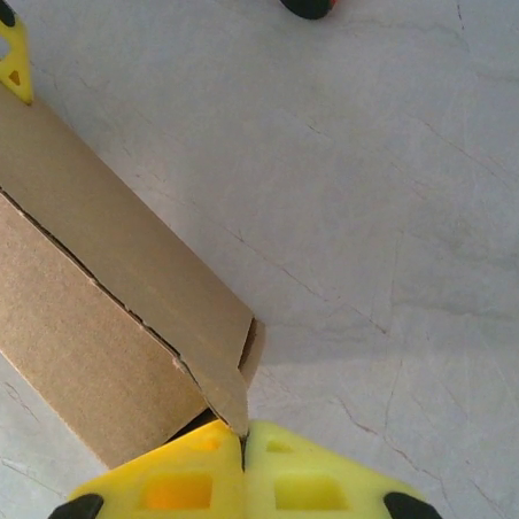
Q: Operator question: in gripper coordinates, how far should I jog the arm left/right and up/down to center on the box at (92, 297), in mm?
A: left: 36; up: 21
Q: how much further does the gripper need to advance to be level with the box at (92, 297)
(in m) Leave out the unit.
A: 0.026
